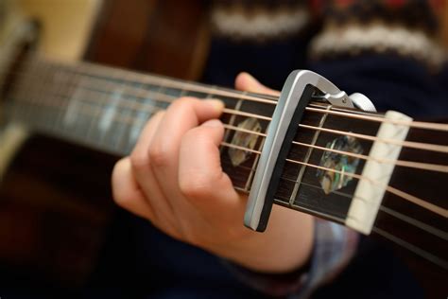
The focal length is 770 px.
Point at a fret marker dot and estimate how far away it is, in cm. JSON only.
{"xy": [338, 164], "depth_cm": 30.8}
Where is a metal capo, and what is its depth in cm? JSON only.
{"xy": [285, 134], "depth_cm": 31.5}
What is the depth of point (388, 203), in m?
0.30
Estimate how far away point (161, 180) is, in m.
0.37
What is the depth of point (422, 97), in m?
0.47
